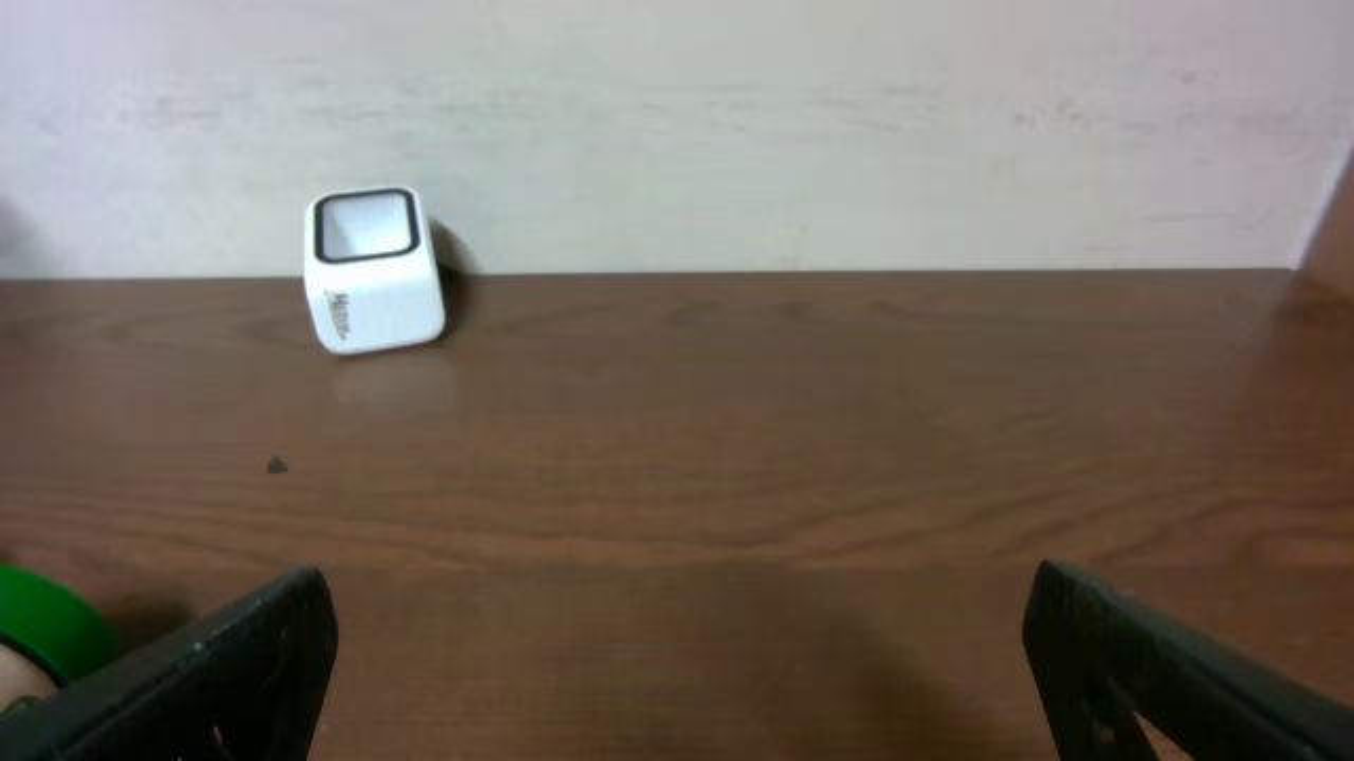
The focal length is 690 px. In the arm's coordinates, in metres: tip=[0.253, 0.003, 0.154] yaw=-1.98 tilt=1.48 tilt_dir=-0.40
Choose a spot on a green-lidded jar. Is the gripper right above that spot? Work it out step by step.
Green-lidded jar: at (58, 643)
Going straight down, the gripper lands: below the image
Gap right in the image ≈ -0.215 m
Gap up in the image ≈ 0.091 m
Image right, in the arm's axes = (cos(yaw), sin(yaw)) = (cos(-1.98), sin(-1.98)) = (-0.398, -0.917)
Image up, in the arm's axes = (-sin(yaw), cos(yaw)) = (0.917, -0.398)
Move = gap right × image right + gap up × image up = -0.215 × (-0.398, -0.917) + 0.091 × (0.917, -0.398) = (0.169, 0.161) m
Target = tip + move = (0.253, 0.003) + (0.169, 0.161) = (0.422, 0.164) m
Length of the move = √(0.169² + 0.161²) = 0.233 m
Lined up (within 0.02 m)? 0.233 ≥ 0.02, so no
